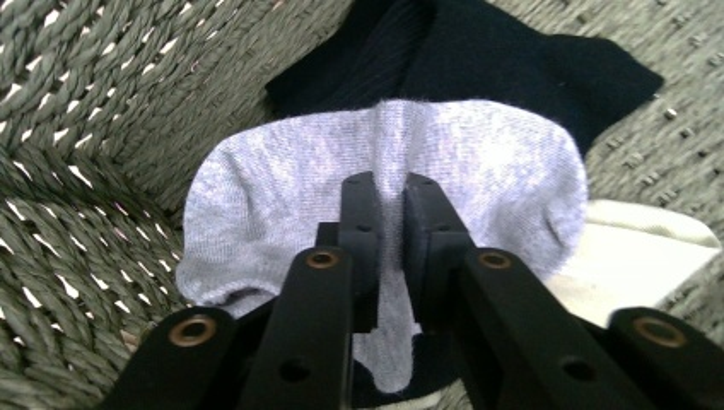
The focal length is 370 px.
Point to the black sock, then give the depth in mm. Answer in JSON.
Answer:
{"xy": [514, 58], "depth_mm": 129}

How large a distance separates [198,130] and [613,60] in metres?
0.162

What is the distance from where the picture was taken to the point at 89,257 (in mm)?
109

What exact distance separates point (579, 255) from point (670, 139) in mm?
63

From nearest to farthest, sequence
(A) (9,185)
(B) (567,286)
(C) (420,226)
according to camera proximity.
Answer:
(C) (420,226)
(A) (9,185)
(B) (567,286)

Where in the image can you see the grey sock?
(478, 171)

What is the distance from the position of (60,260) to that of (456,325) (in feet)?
0.344

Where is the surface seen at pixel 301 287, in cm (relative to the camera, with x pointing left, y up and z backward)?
(1.1, -1.5, -6.7)

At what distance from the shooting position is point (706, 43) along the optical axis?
0.474 ft

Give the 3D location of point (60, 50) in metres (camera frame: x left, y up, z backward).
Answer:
(0.084, 0.043, -0.103)

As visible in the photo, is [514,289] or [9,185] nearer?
[514,289]

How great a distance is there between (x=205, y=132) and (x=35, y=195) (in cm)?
6.5

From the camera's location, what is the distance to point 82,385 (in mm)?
79

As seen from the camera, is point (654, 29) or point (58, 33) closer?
point (58, 33)

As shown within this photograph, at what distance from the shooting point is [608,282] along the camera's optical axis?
13.8 centimetres

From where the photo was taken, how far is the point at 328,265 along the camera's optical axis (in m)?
0.074

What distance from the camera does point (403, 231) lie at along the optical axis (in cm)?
10.1

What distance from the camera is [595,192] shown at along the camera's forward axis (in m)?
0.152

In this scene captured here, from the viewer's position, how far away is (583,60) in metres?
0.128
